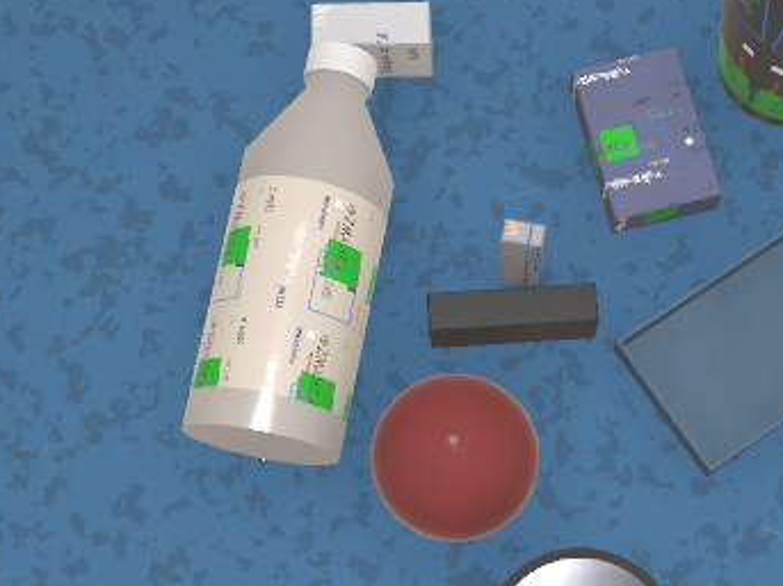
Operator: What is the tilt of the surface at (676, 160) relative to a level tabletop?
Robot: 0°
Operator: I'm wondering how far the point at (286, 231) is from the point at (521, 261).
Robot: 100 mm
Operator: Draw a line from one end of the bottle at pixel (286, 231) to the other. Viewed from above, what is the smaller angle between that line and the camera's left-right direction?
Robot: 79°
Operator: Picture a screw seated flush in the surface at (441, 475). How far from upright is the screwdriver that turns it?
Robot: 25°
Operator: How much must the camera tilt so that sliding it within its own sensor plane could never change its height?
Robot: 19°
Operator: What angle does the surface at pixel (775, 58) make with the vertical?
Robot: 7°
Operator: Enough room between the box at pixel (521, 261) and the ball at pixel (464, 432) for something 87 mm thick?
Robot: no
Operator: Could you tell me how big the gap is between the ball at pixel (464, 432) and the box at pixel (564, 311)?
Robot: 22 mm
